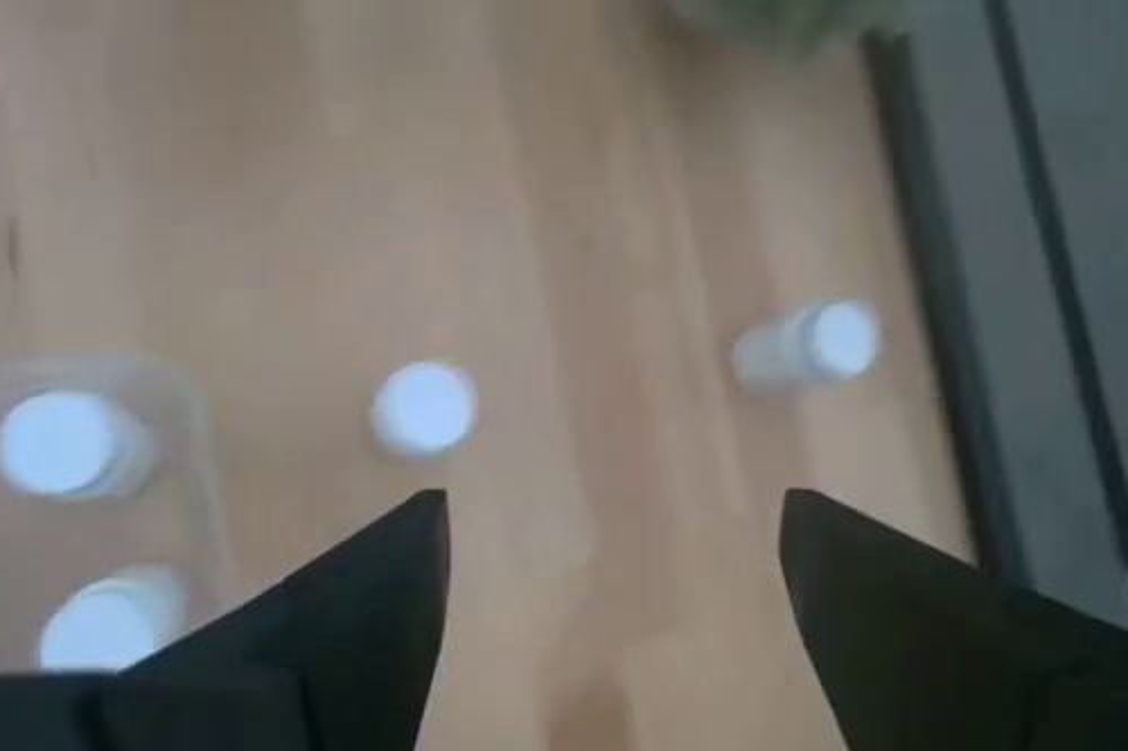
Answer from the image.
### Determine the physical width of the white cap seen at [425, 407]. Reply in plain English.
My estimate is 44 millimetres.

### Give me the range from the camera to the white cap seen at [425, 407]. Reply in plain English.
Maybe 306 millimetres.

